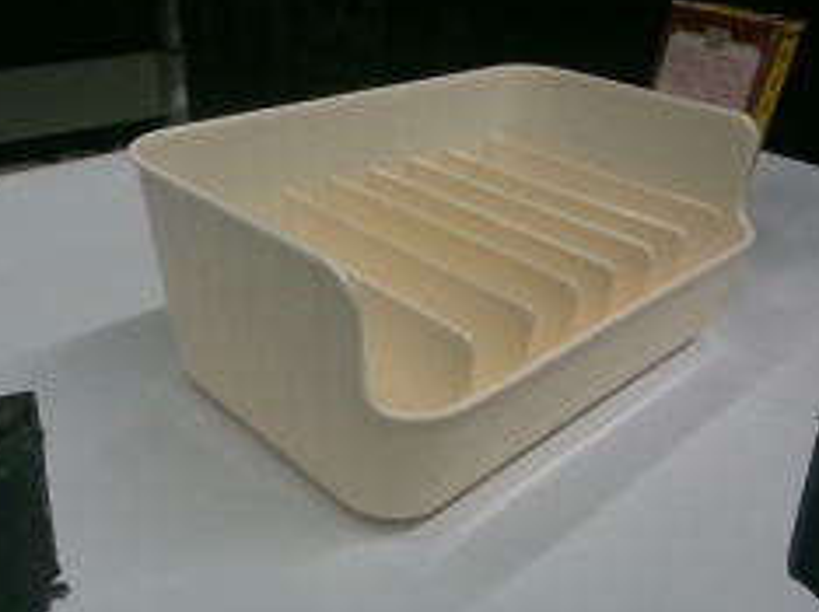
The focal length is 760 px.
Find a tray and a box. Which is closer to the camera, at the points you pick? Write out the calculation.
Tray: at (449, 274), depth ≈ 25.6 cm
Box: at (733, 57), depth ≈ 36.9 cm
Depths: 25.6 < 36.9
Closer: tray
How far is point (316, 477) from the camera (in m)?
0.253
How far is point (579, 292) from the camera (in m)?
0.253
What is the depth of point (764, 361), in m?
0.339
